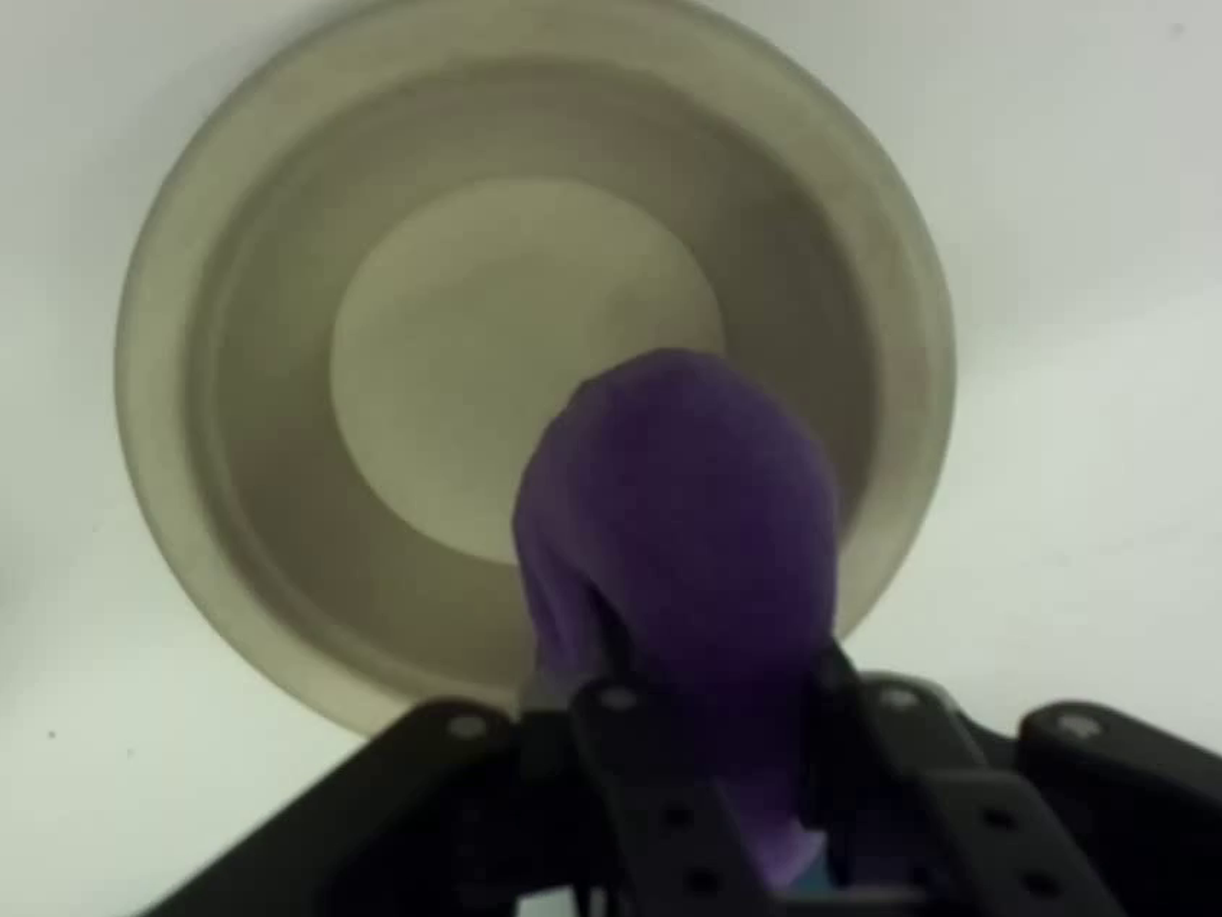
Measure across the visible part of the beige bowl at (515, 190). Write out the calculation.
Physical span ≈ 15.6 cm
Edge pixels: (123, 432), (927, 241)
Span in pixels = √((927 − 123)² + (432 − 241)²) = 826 px
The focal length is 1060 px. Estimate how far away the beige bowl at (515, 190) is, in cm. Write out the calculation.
Depth = focal length × physical span / span in pixels = 1060 × 15.6 / 826 = 20.0 cm
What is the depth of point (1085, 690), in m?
0.257
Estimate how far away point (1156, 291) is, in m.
0.217
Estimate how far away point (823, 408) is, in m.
0.214
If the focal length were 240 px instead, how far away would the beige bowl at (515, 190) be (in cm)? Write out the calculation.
Depth = focal length × physical span / span in pixels = 240 × 15.6 / 826 = 4.5 cm
